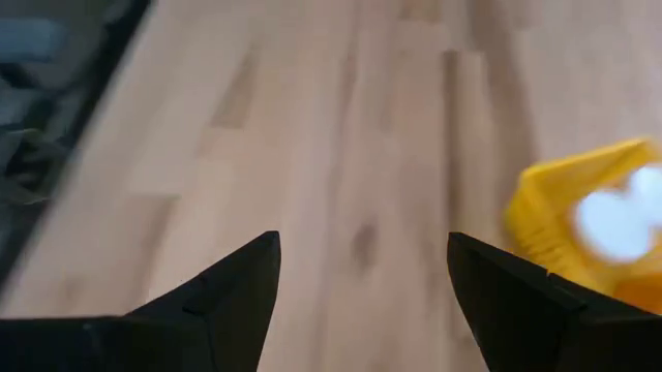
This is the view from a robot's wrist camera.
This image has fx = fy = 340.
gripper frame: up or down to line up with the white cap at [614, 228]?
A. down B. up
A. down
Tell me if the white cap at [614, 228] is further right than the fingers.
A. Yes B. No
A. Yes
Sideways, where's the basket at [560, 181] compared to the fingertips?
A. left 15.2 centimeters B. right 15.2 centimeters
B. right 15.2 centimeters
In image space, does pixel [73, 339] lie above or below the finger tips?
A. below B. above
A. below
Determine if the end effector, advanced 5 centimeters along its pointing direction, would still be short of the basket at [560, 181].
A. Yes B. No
A. Yes
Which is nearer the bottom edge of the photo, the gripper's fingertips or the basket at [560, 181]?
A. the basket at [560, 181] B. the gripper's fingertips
B. the gripper's fingertips
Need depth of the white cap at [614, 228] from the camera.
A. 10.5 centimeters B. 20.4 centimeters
B. 20.4 centimeters
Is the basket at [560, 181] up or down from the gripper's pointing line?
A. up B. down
B. down
